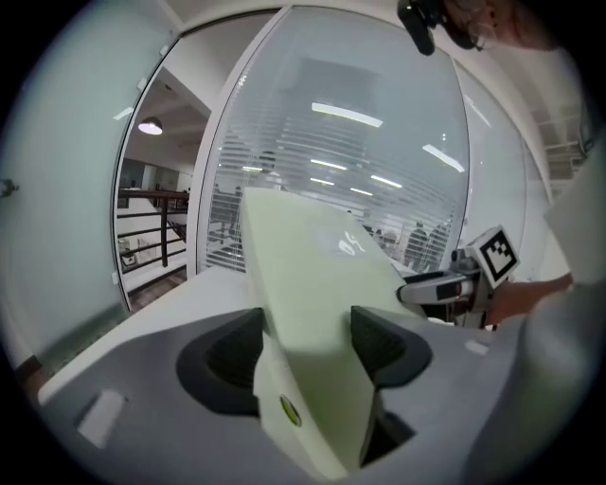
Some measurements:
point (316, 188) depth value (m): 0.444
point (229, 165) distance from lens (m): 0.432
point (206, 240) minus point (313, 122) depth (m): 0.090
range point (327, 153) to point (313, 122) (m): 0.122
spatial distance point (229, 165) to point (206, 240) (m): 0.290
point (316, 188)–point (367, 187) distance (m): 0.170
point (327, 153) camera depth (m): 0.417
point (189, 291) depth (m): 0.299
